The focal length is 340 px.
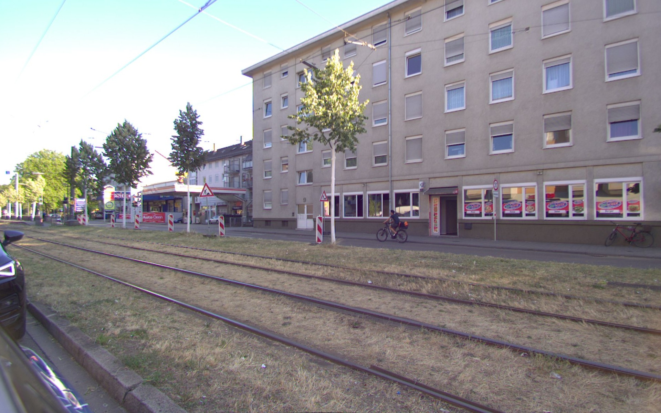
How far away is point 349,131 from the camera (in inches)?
487

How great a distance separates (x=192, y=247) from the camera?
14594 mm

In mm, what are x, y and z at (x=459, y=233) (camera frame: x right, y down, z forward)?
(9210, 1901, 23636)

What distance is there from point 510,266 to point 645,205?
37.7 feet

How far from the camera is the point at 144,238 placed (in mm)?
19975

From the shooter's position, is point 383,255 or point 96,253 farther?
point 96,253

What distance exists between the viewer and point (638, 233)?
14563 mm

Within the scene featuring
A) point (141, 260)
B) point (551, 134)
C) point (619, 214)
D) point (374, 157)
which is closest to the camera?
point (141, 260)

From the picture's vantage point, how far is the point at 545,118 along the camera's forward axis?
17.2m

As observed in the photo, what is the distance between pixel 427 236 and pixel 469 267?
13.0m

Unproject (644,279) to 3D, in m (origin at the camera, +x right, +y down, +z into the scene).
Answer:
(6.22, 1.40, 6.70)

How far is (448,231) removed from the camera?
23.2m

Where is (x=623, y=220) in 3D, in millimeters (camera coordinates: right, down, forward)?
(13172, 647, 15187)

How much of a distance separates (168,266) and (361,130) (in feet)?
24.2

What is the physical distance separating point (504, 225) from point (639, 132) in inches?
276

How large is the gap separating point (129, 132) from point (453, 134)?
2356cm

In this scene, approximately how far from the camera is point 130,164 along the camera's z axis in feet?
92.1

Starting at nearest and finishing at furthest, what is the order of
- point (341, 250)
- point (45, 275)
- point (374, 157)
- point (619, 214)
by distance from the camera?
point (45, 275)
point (341, 250)
point (619, 214)
point (374, 157)

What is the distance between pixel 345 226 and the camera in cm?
2516

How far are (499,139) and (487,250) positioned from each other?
11.3m

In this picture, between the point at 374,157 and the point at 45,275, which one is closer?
the point at 45,275

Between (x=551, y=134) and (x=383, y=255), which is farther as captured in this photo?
(x=551, y=134)

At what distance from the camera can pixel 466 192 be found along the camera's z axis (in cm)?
2084
